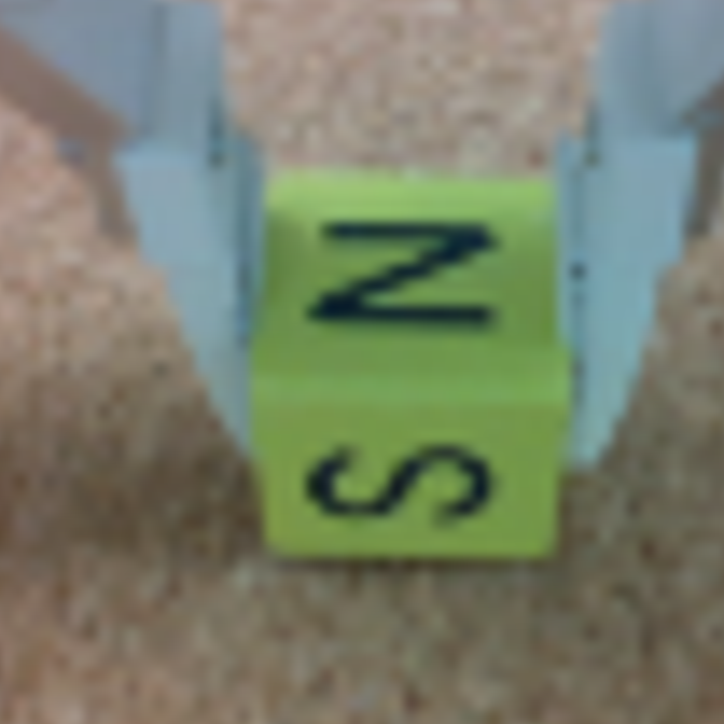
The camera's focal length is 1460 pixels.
Now find how far the surface at <104, 536> is from the surface at <396, 410>. In centimetres, please. Return JSON.
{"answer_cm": 4.6}
Next: depth of the surface at <480, 48> minus depth of the surface at <118, 605>. In centimetres, please. Return JSON.
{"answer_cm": 6.6}
camera to the surface at <104, 536> distance pls
In centimetres, please. Return JSON.
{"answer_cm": 19.0}
Who's closer to the camera, the surface at <382, 703> or the surface at <299, 62>? Return JSON.
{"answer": "surface at <382, 703>"}
What is the depth value of the surface at <146, 299> (centimetres)? Return JSON.
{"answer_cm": 21.5}
what's the real distance the surface at <146, 299> to the surface at <480, 48>
In centimetres, please. Return JSON.
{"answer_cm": 7.6}
Find the depth of the surface at <396, 410>. In centimetres, please. Return JSON.
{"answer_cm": 16.7}
If I drew a straight line from the surface at <382, 703> to the surface at <299, 62>, how long would it be (centimetres)? Return JSON.
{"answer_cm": 11.7}
